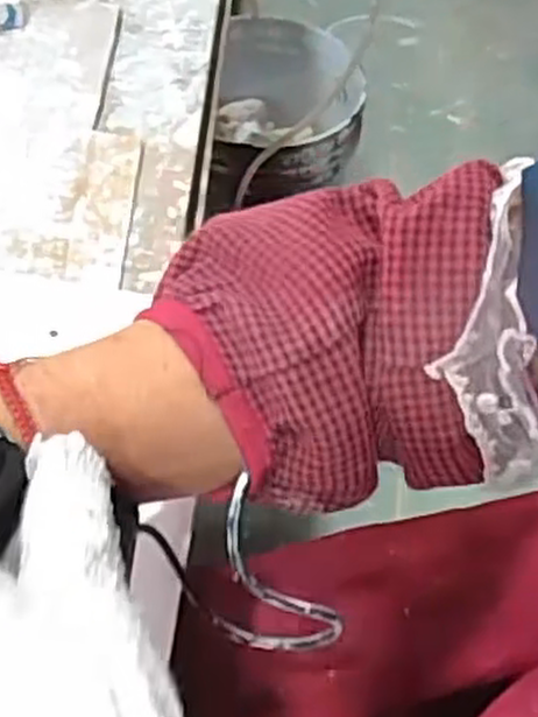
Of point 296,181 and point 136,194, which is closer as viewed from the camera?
point 136,194

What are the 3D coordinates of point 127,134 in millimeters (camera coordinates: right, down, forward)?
(-79, -125, 483)

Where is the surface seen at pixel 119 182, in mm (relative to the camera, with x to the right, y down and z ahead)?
(-79, -92, 457)

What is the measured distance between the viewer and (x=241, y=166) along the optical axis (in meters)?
1.177

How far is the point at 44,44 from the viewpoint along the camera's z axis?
20.57 inches

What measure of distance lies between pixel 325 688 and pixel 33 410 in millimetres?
221

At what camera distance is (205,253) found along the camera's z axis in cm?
28.3

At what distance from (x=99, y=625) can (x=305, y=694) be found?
232 millimetres

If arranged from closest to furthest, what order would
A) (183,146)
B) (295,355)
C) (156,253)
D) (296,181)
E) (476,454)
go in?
1. (295,355)
2. (476,454)
3. (156,253)
4. (183,146)
5. (296,181)

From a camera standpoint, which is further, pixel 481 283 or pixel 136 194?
pixel 136 194

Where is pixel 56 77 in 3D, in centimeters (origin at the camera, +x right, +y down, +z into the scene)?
(-12.5, -16.5, 50.3)

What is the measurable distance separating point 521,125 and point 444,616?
1.557m

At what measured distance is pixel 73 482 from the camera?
9.19 inches

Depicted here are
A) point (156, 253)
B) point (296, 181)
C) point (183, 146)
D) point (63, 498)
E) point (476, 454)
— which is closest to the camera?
point (63, 498)

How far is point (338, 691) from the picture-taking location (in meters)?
0.404

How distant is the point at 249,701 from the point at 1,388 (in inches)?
8.83

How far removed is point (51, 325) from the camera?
0.386m

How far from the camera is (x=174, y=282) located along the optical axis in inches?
11.21

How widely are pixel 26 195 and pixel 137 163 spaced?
0.063 m

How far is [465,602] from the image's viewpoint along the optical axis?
40.4 cm

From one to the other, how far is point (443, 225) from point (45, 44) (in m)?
0.357

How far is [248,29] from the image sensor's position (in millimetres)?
1342

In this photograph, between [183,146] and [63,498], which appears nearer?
[63,498]
